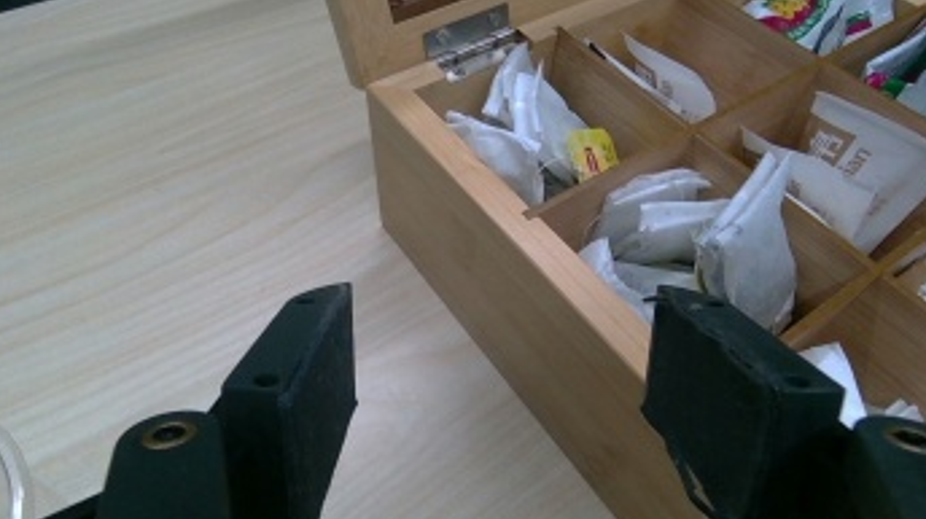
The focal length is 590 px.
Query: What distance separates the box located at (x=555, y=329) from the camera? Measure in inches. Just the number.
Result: 6.6
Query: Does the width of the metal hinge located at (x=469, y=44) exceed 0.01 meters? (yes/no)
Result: Yes
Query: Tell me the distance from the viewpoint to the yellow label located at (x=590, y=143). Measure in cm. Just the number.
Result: 20.7
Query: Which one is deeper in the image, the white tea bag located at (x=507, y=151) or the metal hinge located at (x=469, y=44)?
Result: metal hinge
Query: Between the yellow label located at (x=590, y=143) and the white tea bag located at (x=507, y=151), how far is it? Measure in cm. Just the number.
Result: 3.7
